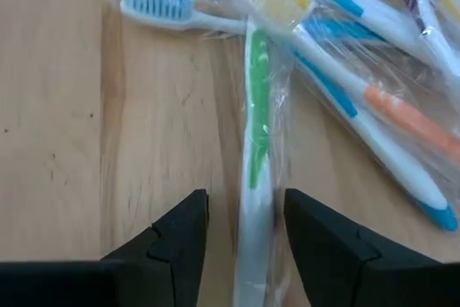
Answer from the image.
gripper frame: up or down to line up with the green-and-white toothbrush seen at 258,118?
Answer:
up
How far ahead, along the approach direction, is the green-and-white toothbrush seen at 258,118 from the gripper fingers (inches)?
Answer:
0.3 inches
